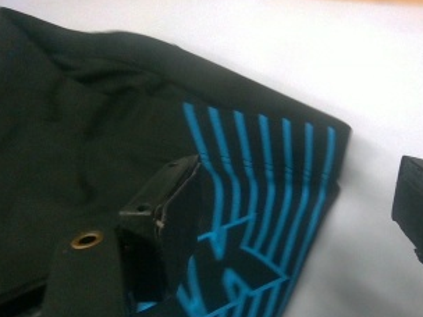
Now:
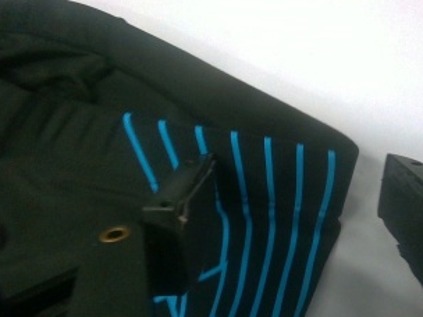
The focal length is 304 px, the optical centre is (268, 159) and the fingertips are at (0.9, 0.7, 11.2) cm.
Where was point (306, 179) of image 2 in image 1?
[313, 150]
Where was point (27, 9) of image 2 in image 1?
[103, 40]
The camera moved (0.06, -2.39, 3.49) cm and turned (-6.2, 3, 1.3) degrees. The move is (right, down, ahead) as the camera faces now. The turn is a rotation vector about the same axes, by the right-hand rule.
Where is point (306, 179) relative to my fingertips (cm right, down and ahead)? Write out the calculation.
Match in image 1: (313, 150)
Lens distortion: small
With the camera's turn undone = (313, 150) rotated by (6.2, -3, -1.3) degrees = (297, 116)
Parallax in y = 116 - 179 = -63 px
Pixels from centre = 116 - 159 = -43 px
Depth = (focal length · move down - pixels from centre · move ahead) / parallax = (304 · (-2.39) - (-43) · 3.49) / (-63) = (-726.56 - (-150.07)) / (-63) = -576.49 / (-63) = 9.2 cm
Right of the camera = (x - centre x) · depth / focal length = (306 - 268) · 9.2 / 304 = 1.1 cm
Down from the camera = (y - centre y) · depth / focal length = (179 - 159) · 9.2 / 304 = 0.6 cm
Offset = (right, down, depth) - fingertips = (1.1, 0.6, 9.2) - (0.9, 0.7, 11.2) = (0.2, -0.1, -2.0) cm
Between the fingers? yes
